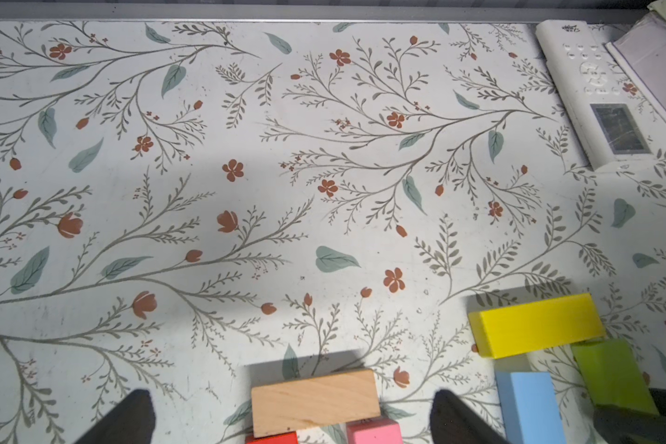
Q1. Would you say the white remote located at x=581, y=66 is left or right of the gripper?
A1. Right

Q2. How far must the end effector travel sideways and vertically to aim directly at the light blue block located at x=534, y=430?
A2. Right by 15.0 centimeters, then down by 10.4 centimeters

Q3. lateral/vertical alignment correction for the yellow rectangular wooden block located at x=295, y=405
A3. Right by 0.3 centimeters, then down by 8.2 centimeters

